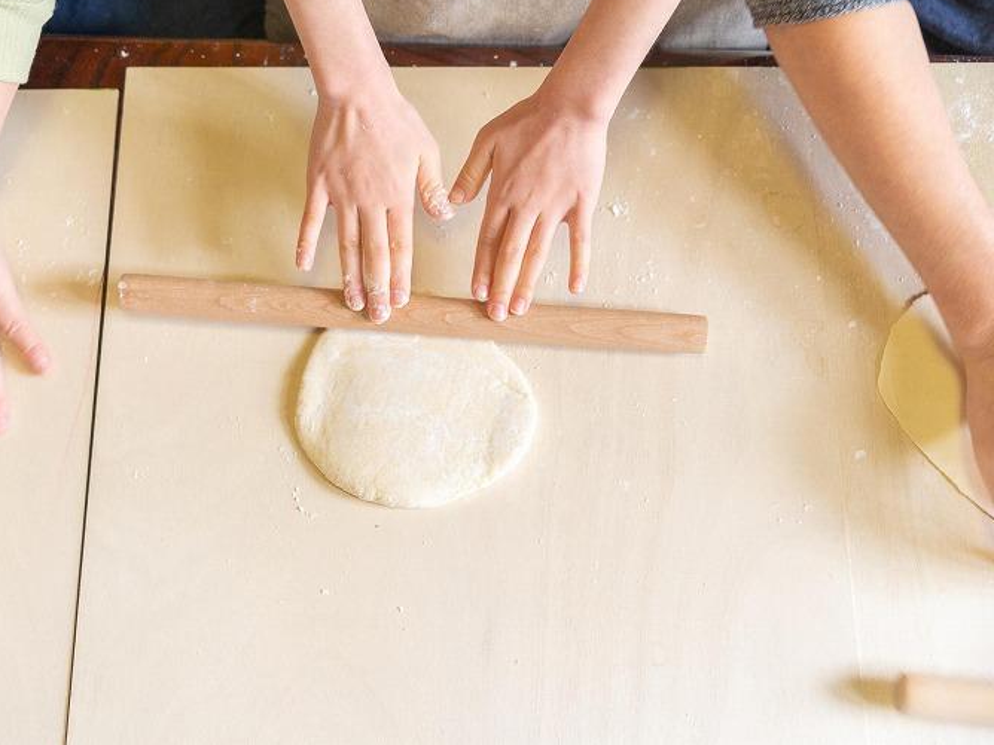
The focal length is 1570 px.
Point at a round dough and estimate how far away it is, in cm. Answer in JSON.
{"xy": [412, 417], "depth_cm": 103.2}
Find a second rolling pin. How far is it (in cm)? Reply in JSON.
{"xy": [412, 314], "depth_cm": 104.7}
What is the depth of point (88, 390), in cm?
105.8
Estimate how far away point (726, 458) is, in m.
1.026
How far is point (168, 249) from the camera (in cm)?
109.2
